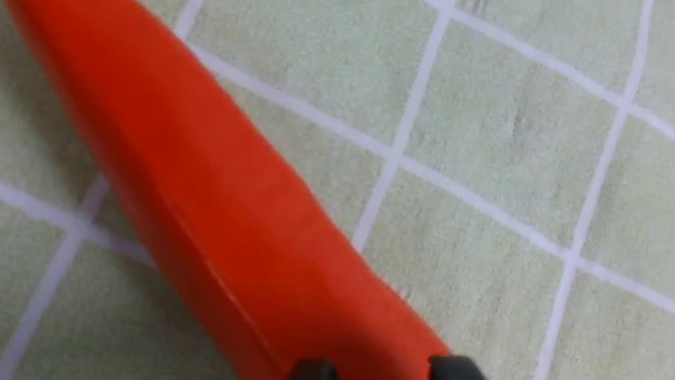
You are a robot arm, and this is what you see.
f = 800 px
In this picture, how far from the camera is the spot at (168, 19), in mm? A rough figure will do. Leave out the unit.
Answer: 153
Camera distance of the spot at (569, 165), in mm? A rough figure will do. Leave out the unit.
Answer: 178
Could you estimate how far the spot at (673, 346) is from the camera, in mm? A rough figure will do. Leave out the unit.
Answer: 177
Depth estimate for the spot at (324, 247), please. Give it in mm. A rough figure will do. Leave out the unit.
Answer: 125
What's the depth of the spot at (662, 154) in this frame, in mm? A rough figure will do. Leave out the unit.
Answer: 188
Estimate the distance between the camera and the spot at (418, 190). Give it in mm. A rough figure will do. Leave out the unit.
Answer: 163
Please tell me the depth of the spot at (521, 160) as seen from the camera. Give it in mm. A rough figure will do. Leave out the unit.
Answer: 174
